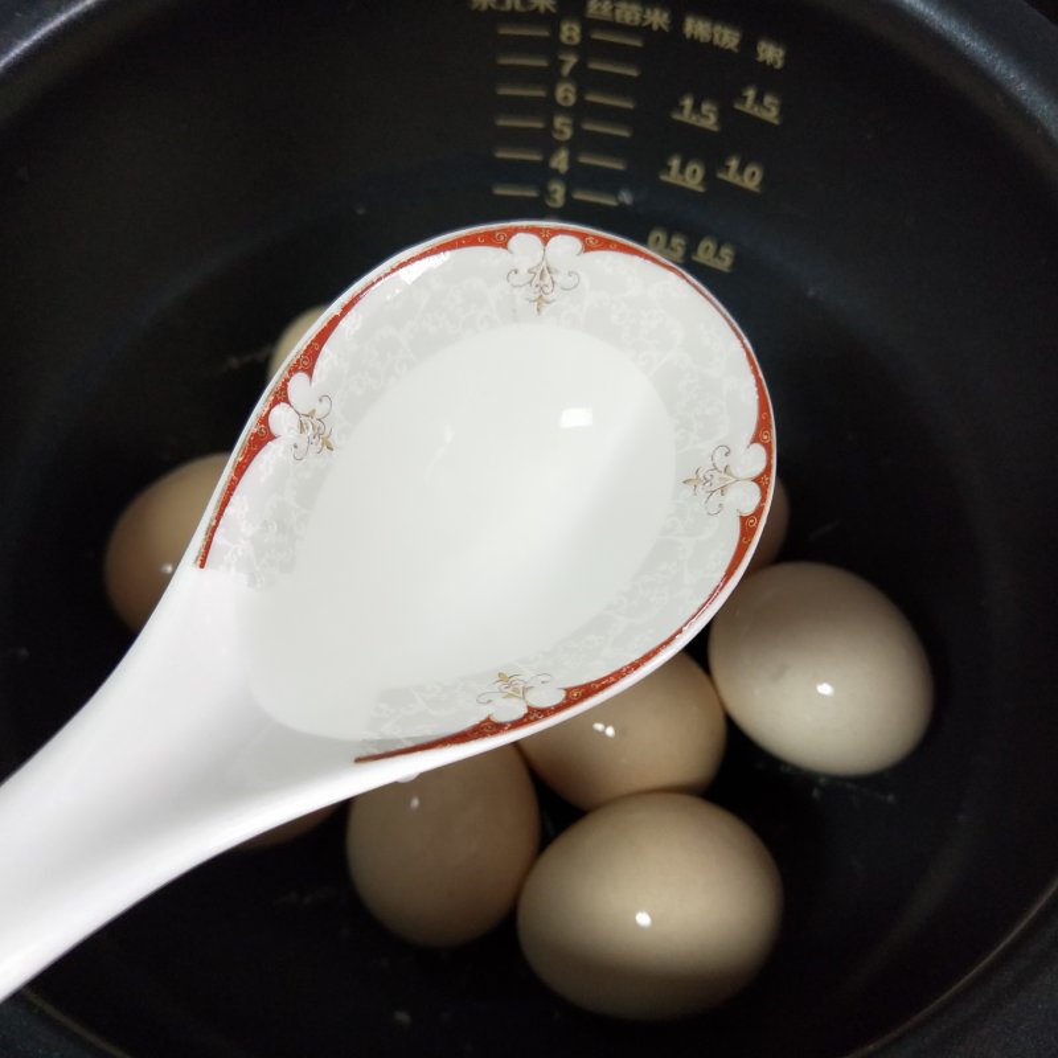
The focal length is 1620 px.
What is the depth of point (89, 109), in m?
0.330
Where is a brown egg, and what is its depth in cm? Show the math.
Position in the image: (650, 907)
Edge pixels: (520, 936), (779, 881)
Span in the image = sqrt((779 - 520)**2 + (936 - 881)**2) = 265 px
Physical span ~ 5.3 cm
Depth = focal length * physical span / span in the image = 1620 * 5.3 / 265 = 32.4 cm
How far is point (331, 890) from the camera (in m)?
0.354
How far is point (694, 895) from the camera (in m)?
0.321
